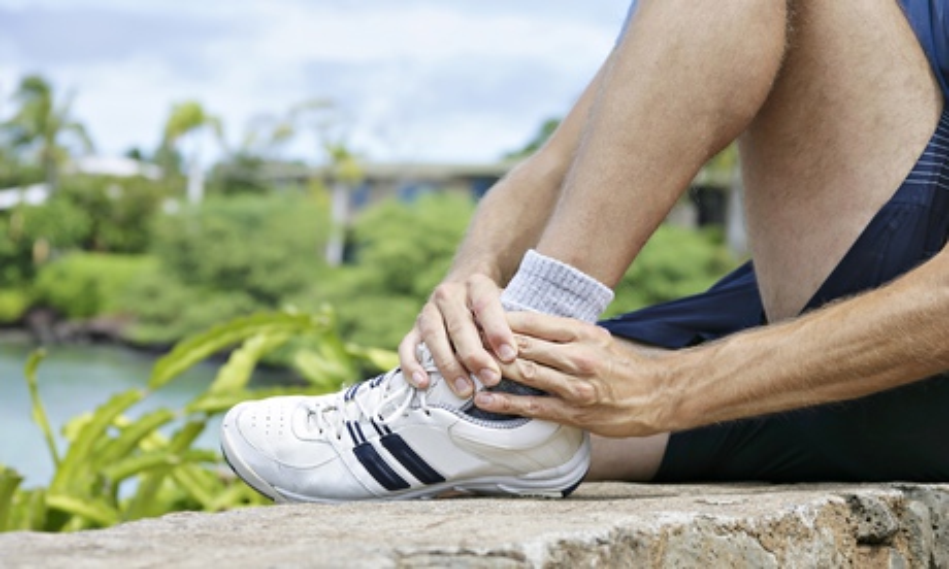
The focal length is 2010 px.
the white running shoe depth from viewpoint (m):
1.6
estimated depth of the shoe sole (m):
1.6
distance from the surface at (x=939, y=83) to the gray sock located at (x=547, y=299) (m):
0.4
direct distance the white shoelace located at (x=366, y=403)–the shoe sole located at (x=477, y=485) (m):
0.1
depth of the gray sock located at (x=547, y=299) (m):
1.6
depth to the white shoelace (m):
1.6
